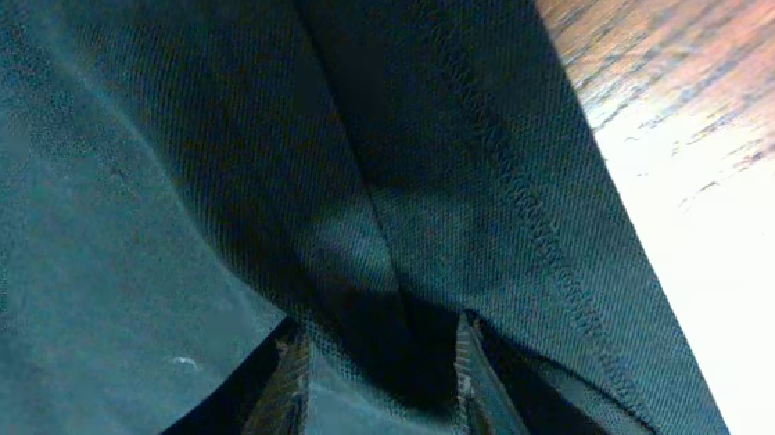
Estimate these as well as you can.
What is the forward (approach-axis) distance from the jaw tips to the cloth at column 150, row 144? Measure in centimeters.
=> approx. 2.2 centimeters
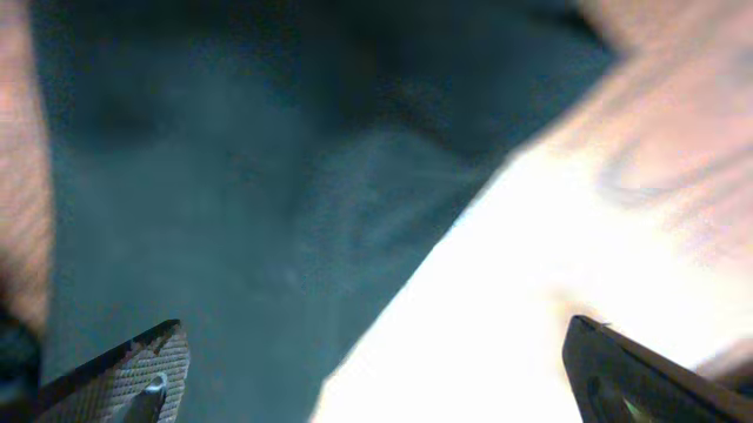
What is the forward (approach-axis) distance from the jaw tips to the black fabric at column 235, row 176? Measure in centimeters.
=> approx. 7.7 centimeters
